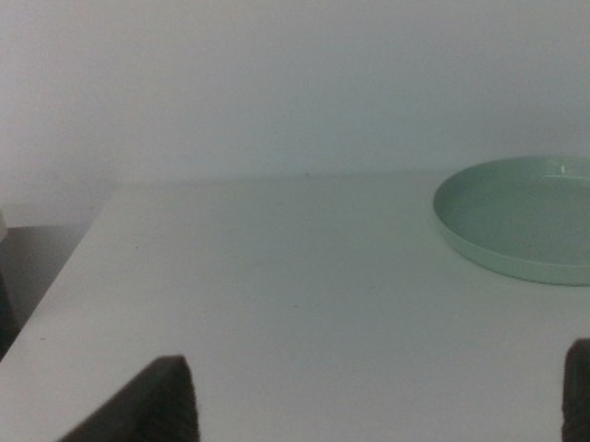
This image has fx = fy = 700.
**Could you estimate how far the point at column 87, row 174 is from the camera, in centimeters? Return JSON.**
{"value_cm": 67.4}

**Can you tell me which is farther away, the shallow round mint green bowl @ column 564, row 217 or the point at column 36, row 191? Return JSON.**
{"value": "point at column 36, row 191"}

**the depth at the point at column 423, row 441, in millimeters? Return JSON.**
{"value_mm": 347}

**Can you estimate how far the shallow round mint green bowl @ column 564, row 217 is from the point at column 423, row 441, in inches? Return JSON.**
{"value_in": 10.2}

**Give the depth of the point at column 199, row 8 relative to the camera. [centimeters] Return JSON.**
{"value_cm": 59.7}

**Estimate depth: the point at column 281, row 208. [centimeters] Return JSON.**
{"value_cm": 61.0}

